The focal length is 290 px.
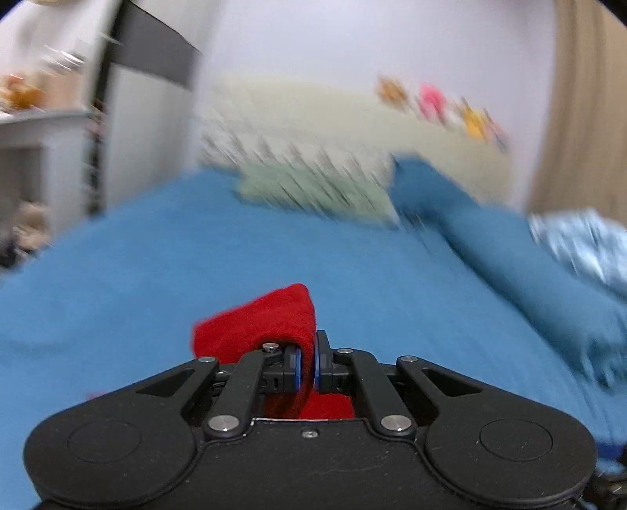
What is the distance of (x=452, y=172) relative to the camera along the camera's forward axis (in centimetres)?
142.3

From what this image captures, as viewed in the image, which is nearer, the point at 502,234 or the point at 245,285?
the point at 245,285

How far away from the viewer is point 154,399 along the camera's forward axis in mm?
66

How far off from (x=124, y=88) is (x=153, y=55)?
0.230 metres

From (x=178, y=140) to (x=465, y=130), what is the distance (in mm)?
1635

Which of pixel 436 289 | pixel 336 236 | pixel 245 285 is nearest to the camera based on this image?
pixel 245 285

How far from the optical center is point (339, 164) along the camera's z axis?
1.396 m

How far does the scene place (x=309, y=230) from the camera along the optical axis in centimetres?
89.3

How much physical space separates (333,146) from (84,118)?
1.131 metres

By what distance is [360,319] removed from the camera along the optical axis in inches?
20.65

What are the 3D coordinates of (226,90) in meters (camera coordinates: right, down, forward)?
(-0.444, -0.957, 1.249)

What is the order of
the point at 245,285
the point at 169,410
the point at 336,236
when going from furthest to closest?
the point at 336,236 > the point at 245,285 > the point at 169,410

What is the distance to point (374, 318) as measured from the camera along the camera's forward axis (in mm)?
534

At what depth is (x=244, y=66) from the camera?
1.276m

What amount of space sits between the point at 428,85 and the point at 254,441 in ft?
5.949

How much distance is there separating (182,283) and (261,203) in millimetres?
619

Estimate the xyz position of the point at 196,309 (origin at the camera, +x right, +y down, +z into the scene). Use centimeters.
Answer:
(-18.3, 5.7, 43.7)

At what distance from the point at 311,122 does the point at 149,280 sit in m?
1.189

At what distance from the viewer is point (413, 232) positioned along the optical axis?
1.149 meters

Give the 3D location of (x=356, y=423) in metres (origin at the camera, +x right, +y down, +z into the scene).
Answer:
(0.011, 0.036, 0.063)

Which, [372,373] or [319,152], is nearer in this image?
[372,373]

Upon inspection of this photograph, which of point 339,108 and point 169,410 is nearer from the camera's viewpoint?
point 169,410

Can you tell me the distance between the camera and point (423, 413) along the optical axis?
0.072m
